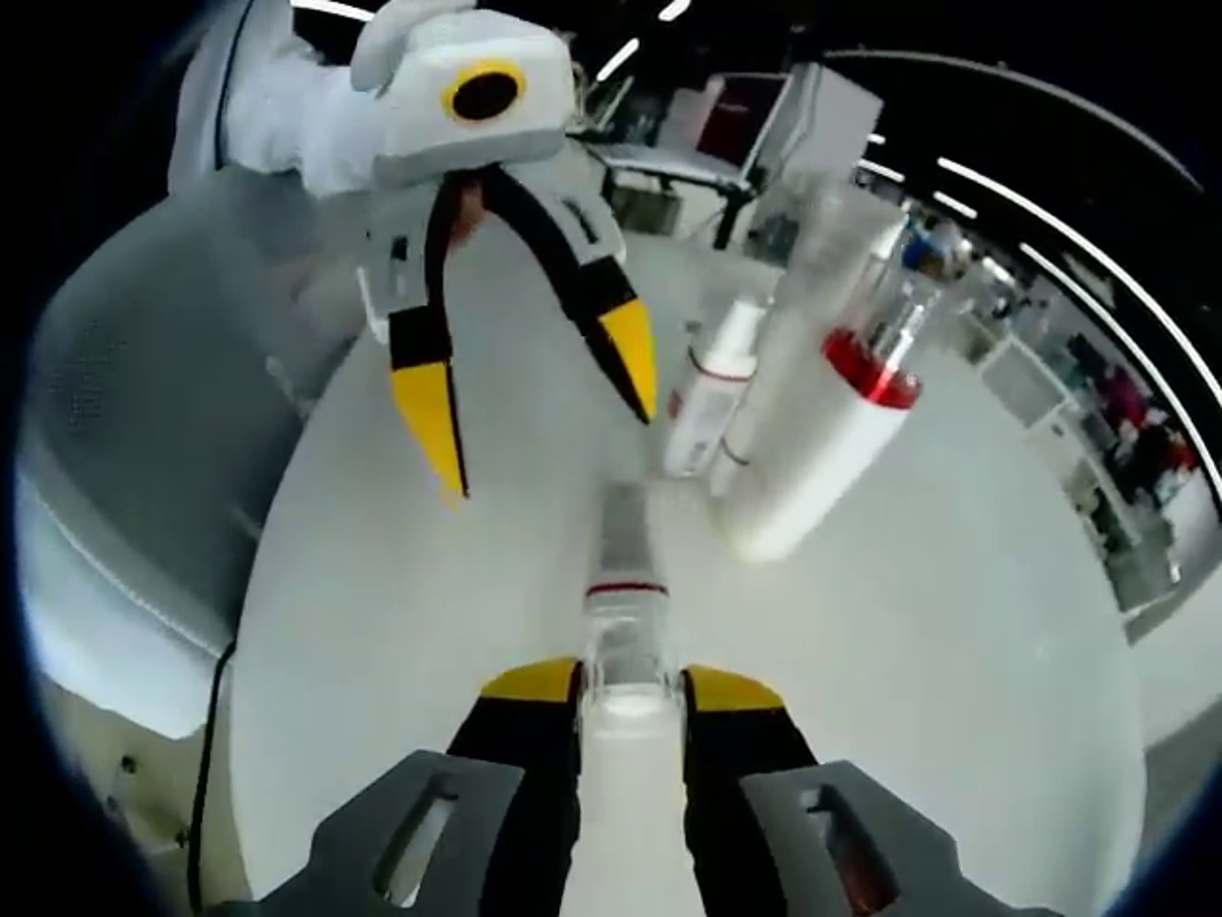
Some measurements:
(1) How wide do my fingers need to spread to hold the smaller white bottle at x=722, y=362 in inches? Use a full sentence.
Solution: The smaller white bottle at x=722, y=362 is approximately 1.2 inches in width.
(2) depth of the smaller white bottle at x=722, y=362
Give it in inches. Use a full sentence.
Solution: The z-distance from the camera to the smaller white bottle at x=722, y=362 is 6.9 inches.
